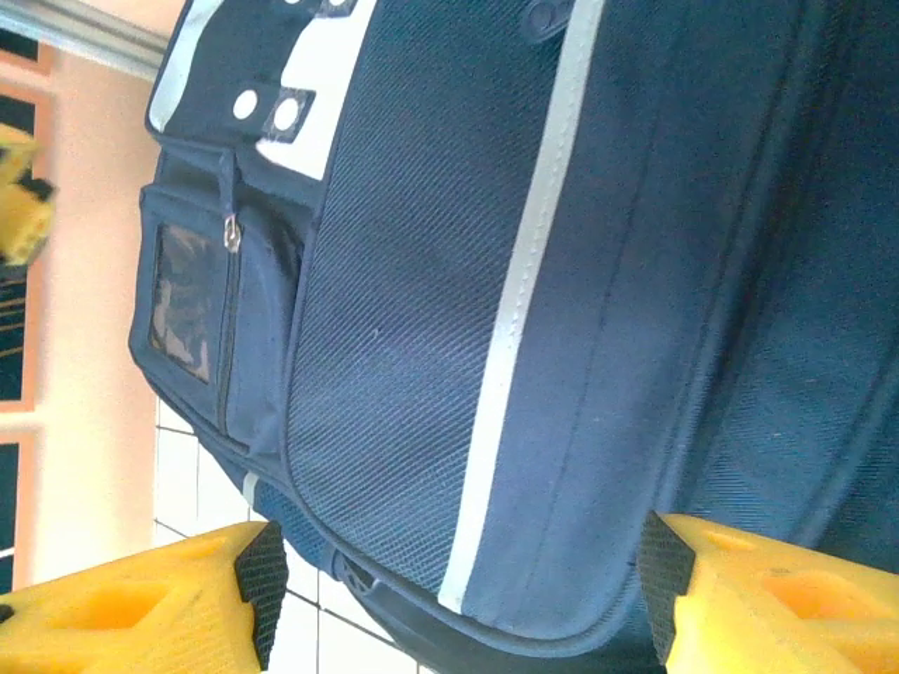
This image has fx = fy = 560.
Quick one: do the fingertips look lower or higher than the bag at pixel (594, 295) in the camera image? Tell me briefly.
In the camera image, the fingertips appear lower than the bag at pixel (594, 295).
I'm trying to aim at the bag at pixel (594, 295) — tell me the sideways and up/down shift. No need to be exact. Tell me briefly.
4 centimetres right and 2 centimetres up should do it.
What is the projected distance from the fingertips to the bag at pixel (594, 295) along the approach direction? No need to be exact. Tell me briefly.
Roughly 7 centimetres ahead of the tips.
